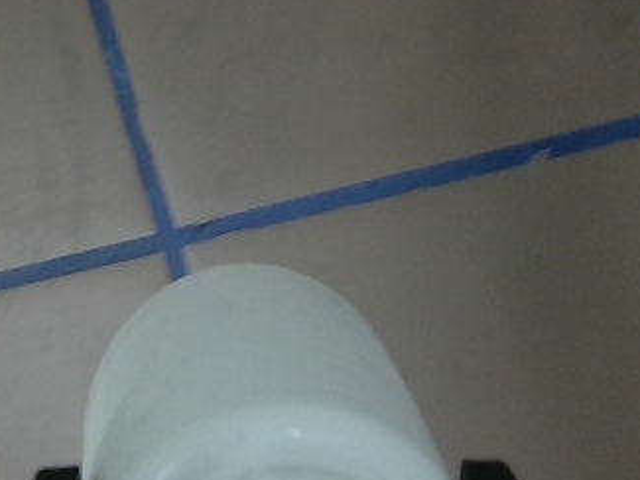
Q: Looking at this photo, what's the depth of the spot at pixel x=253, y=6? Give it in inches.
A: 16.4 inches
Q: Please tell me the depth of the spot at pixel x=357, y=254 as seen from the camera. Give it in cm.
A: 44.4 centimeters
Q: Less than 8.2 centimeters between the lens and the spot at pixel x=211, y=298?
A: no
